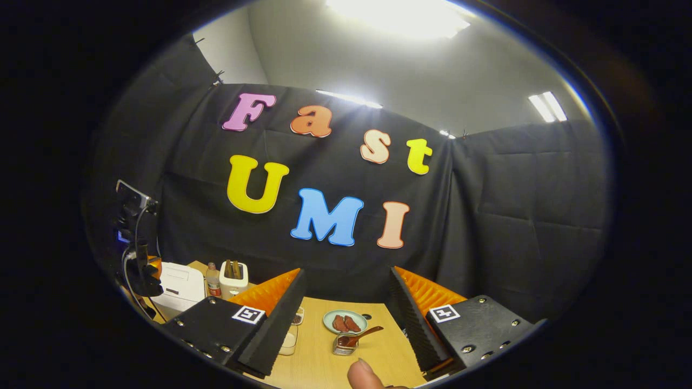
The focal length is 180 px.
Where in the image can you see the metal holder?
(344, 346)

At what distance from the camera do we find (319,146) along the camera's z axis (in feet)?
2.87

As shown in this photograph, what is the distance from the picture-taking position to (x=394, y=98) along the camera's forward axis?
2.27 meters

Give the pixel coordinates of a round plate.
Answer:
(345, 322)

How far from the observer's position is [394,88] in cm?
205.6

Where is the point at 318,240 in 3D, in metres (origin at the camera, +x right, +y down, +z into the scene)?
(-0.148, 0.243, 0.868)

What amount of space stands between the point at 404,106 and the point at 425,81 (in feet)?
2.29

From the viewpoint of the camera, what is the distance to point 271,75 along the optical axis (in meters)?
2.01

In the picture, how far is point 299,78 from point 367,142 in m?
2.36

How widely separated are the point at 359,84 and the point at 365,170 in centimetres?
217.4

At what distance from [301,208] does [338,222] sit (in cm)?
20.6

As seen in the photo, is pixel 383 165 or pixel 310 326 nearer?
pixel 310 326

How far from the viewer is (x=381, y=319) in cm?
64.9

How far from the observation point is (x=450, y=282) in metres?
0.72

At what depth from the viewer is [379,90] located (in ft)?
7.11

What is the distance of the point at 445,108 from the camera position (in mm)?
2084

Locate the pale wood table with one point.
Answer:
(319,362)

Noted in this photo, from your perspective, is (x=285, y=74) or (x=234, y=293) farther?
(x=285, y=74)

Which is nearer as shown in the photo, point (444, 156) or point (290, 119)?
point (290, 119)

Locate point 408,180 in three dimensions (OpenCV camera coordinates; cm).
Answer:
(37.5, -12.4, 100.9)
